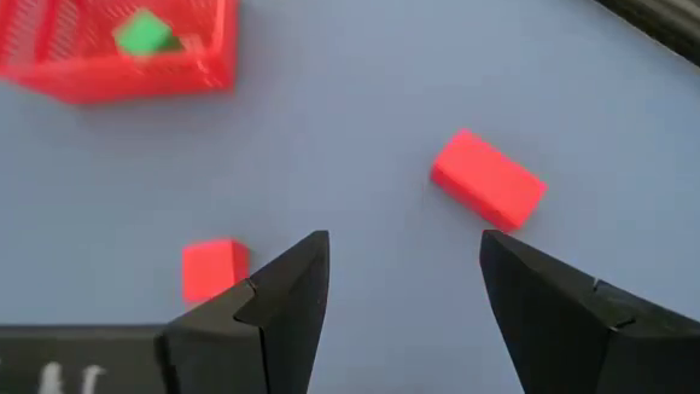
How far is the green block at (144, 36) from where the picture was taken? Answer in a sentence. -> The green block at (144, 36) has a depth from the camera of 26.4 cm.
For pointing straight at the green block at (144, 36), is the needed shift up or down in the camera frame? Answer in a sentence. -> Seen from the hand camera, aiming at the green block at (144, 36) calls for a shift up.
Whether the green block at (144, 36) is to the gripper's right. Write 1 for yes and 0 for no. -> 0
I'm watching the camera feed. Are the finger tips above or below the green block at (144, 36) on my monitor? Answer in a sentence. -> The finger tips appear below the green block at (144, 36) in the shot.
